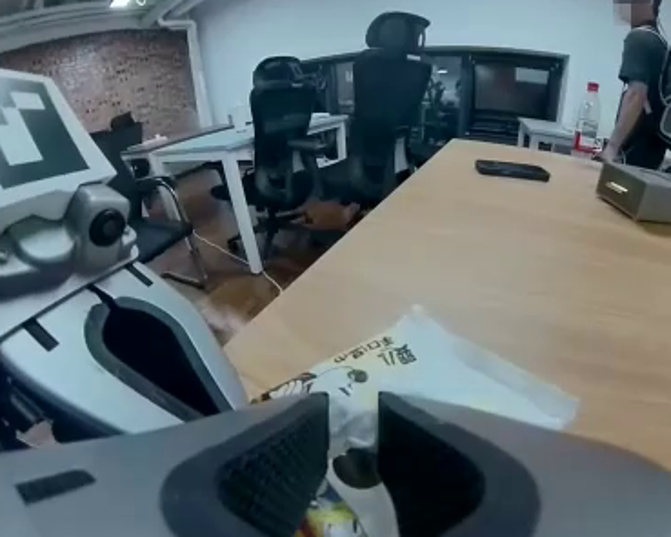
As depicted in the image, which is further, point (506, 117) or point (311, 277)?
point (506, 117)

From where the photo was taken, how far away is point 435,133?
274.6 cm

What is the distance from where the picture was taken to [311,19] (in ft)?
7.908

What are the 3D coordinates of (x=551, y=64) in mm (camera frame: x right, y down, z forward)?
(1918, -1829, 1695)

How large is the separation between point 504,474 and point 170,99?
4.824m

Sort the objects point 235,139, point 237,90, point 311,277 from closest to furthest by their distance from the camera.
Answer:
1. point 311,277
2. point 235,139
3. point 237,90

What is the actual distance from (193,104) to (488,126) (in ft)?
13.586

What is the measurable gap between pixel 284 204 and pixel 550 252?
4.849 feet

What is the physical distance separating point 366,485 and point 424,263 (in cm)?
21.1

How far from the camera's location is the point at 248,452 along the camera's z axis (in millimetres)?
65

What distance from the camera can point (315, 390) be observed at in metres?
0.120

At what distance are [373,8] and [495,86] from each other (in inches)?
56.71

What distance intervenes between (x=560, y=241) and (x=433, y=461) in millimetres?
331

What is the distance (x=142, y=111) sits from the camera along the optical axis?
310.4 cm

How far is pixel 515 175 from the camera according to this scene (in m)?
0.478

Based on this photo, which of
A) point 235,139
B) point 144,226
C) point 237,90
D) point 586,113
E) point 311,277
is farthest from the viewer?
point 237,90

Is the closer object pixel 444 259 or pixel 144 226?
pixel 444 259

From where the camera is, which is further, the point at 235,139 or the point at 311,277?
the point at 235,139

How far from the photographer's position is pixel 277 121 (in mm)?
1327

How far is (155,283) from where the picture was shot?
13.5cm

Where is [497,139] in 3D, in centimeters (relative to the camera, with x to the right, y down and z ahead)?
(169.1, -136.0, 245.4)

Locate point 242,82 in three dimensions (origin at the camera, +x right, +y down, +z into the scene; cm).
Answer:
(-132.7, -259.0, 333.5)

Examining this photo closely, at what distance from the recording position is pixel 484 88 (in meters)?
2.213
